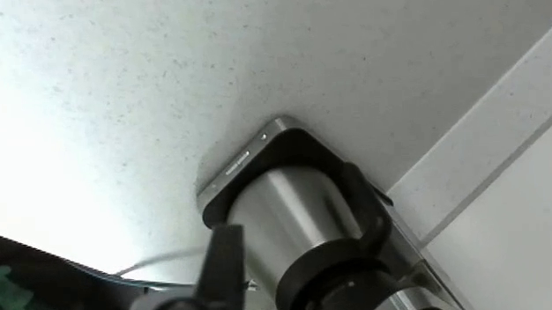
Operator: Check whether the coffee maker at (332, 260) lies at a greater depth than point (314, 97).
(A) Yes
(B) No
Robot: B
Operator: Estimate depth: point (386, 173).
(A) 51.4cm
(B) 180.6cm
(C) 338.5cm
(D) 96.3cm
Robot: D
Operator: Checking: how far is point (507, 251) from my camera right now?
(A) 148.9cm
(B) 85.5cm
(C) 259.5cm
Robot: B
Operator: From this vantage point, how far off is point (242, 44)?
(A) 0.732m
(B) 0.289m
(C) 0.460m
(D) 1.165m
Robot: A
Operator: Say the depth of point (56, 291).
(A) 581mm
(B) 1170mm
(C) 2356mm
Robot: B
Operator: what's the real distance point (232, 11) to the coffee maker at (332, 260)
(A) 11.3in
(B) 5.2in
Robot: A
